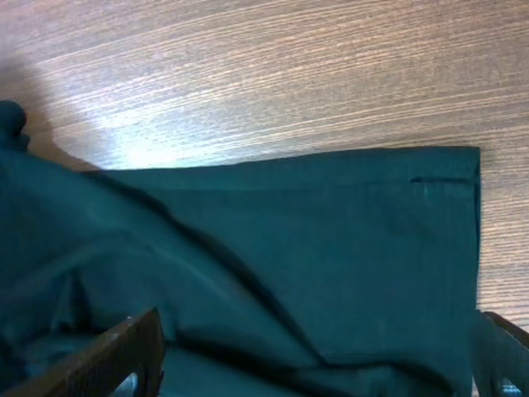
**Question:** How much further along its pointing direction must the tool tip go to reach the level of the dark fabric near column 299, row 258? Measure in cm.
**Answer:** 16.7 cm

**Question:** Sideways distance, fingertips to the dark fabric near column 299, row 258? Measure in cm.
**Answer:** left: 1.9 cm

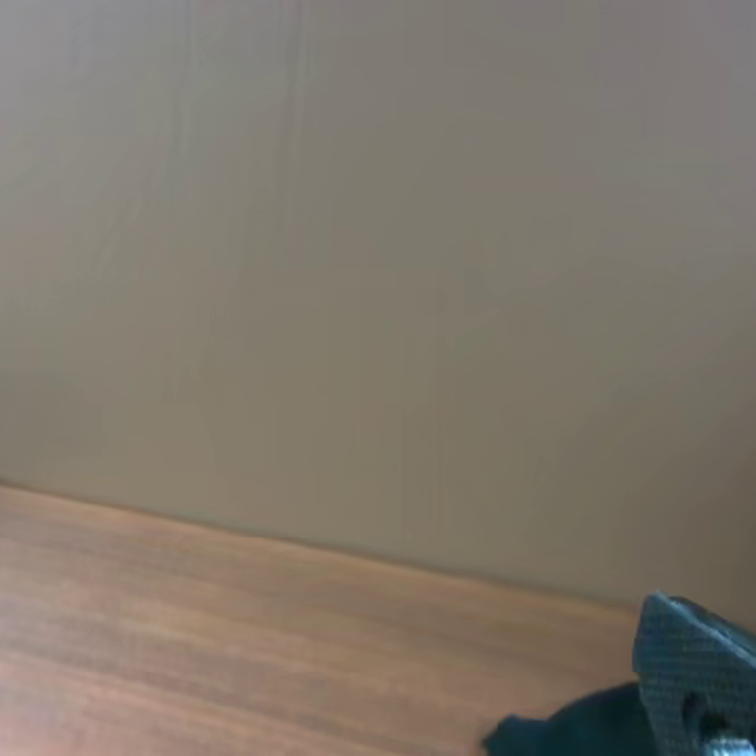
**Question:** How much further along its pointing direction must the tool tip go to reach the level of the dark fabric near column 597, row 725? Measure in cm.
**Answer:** 23.2 cm

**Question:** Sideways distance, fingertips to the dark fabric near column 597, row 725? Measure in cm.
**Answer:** right: 17.5 cm

